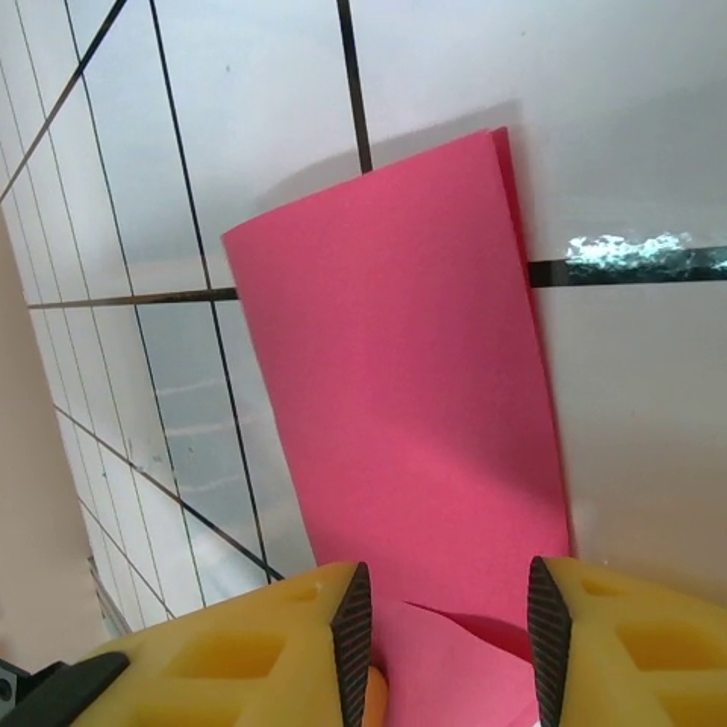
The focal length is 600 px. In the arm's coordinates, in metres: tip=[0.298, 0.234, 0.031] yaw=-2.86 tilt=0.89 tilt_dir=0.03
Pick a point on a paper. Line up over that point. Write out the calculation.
Paper: pixel (393, 394)
Spot straight below the gripper: (533, 545)
Gap right in the image ≈ -0.038 m
Gap up in the image ≈ 0.019 m
Image right, in the arm's axes = (cos(yaw), sin(yaw)) = (cos(-2.86), sin(-2.86)) = (-0.961, -0.278)
Image up, in the arm's axes = (-sin(yaw), cos(yaw)) = (0.278, -0.961)
Move = gap right * image right + gap up * image up = -0.038 * (-0.961, -0.278) + 0.019 * (0.278, -0.961) = (0.042, -0.008) m
New position = tip + move = (0.298, 0.234) + (0.042, -0.008) = (0.340, 0.226) m
Distance to move = sqrt(0.042^2 + (-0.008)^2) = 0.043 m
Lined up already (within 0.02 m)? 0.043 >= 0.02, so no
